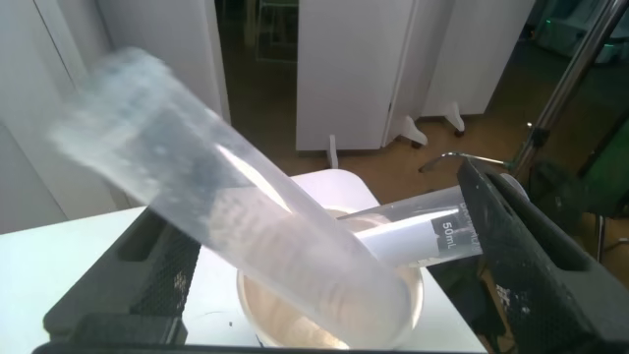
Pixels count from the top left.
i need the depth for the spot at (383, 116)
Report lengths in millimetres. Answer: Maybe 1402 millimetres.
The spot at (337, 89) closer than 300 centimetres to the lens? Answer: Yes
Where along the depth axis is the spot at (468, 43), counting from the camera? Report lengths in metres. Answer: 1.524 metres.
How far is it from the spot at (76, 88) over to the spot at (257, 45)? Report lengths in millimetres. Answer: Roughly 2203 millimetres in a straight line.
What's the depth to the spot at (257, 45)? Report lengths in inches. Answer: 102.5 inches or so.
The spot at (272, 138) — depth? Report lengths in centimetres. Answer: Close to 163.5 centimetres.
